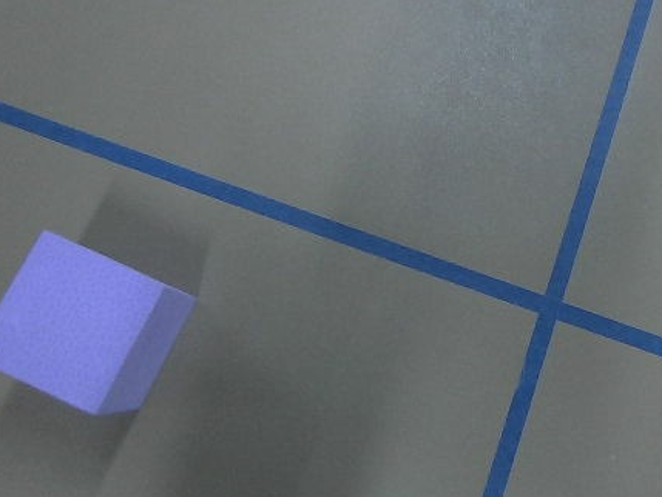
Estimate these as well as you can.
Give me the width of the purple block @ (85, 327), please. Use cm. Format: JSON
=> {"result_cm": 8.1}
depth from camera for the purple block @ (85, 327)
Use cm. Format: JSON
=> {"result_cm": 31.0}
